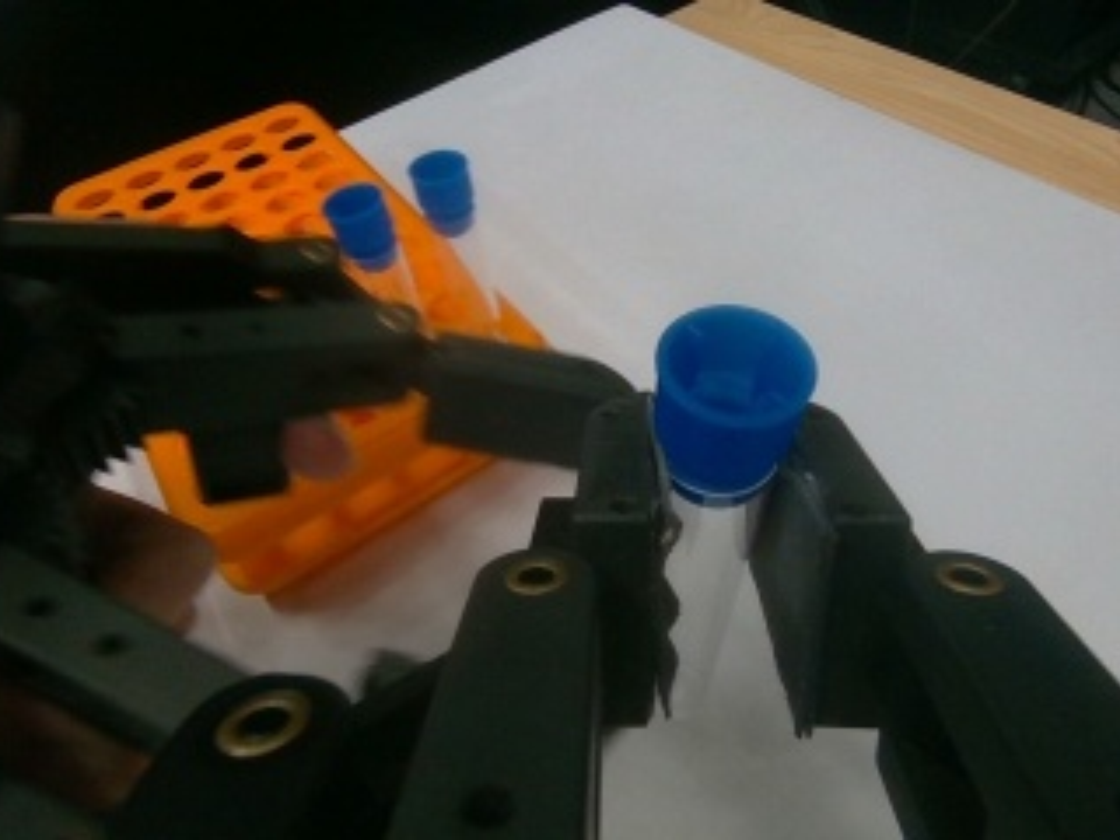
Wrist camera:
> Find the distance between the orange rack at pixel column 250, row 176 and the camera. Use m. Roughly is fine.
~0.34 meters
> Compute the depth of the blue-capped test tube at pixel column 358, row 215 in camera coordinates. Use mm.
~195 millimeters
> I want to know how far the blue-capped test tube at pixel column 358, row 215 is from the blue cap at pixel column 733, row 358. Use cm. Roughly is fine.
~15 centimeters
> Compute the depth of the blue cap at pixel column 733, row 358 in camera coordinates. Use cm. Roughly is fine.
~7 centimeters
